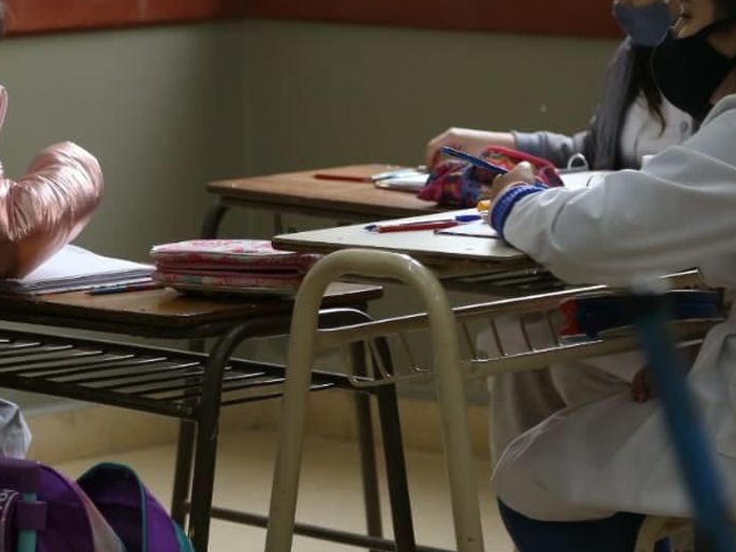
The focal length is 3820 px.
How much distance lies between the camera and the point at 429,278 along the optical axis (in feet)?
13.4

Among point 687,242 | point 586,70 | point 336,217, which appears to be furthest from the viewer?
point 586,70

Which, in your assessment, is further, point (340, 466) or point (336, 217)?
point (340, 466)

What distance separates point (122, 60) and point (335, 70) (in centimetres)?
50

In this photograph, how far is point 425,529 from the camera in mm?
6927

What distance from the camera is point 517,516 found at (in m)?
4.79

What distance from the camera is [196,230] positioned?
8.17 metres

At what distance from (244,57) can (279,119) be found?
6.5 inches

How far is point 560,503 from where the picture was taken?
4.45m

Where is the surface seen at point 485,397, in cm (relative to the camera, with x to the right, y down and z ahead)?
(23, 24, 755)

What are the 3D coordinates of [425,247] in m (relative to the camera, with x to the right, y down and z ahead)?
(0.07, -0.03, 4.41)

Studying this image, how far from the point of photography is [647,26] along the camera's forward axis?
566 cm

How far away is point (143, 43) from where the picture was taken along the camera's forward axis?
26.0ft

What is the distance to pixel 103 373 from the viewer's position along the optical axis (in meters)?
5.16

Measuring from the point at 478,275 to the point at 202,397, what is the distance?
696 mm

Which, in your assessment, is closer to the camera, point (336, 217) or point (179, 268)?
point (179, 268)

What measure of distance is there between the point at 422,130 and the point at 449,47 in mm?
212

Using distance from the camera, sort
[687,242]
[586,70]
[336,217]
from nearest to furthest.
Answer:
[687,242], [336,217], [586,70]

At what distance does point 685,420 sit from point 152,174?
6.90 meters

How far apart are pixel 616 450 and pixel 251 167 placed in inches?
162

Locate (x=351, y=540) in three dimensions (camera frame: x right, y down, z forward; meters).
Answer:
(-0.03, 0.41, 5.97)

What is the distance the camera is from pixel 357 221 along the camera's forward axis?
5.84 meters

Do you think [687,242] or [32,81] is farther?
[32,81]
